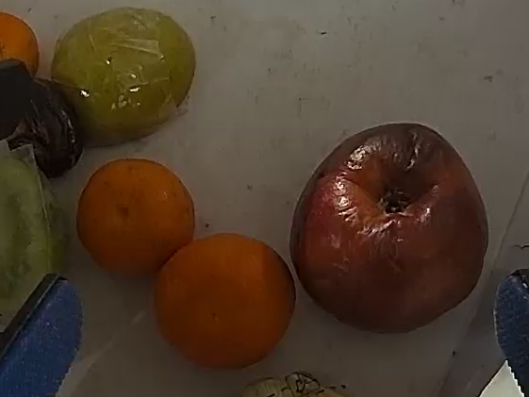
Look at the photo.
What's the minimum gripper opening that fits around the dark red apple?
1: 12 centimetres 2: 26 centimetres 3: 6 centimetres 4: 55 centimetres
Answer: 3
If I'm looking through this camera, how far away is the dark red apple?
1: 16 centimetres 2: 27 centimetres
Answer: 1
